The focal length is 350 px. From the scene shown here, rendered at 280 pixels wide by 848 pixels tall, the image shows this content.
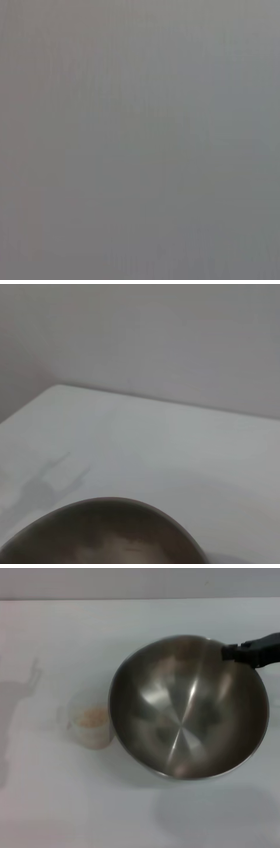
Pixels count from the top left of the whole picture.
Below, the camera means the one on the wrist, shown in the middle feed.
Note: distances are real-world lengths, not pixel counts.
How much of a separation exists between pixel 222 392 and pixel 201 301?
13.0 cm

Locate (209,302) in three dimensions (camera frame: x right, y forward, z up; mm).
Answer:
(77, 399, 135)

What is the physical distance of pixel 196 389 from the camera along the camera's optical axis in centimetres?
51.4

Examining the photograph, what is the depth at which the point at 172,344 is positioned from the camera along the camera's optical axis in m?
0.48

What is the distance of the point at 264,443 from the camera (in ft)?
1.38

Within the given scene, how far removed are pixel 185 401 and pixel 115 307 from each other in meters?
0.17

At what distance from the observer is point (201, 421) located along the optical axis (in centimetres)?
50.2

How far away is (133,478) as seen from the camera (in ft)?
1.50

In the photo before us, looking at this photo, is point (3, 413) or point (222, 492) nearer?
point (222, 492)

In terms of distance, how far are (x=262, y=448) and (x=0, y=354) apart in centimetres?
73.6

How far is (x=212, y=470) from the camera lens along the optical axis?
0.42 meters

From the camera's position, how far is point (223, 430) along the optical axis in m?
0.47

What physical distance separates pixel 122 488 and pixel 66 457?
14.7cm

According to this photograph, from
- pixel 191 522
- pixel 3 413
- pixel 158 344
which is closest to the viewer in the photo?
pixel 191 522

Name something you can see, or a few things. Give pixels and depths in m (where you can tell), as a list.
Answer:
- table (172,441): 0.490 m
- bowl (102,529)

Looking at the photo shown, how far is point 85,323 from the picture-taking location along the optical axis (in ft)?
1.92

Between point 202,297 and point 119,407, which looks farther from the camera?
point 119,407

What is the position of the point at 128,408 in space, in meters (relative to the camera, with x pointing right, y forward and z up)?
(-0.020, 0.611, 0.026)
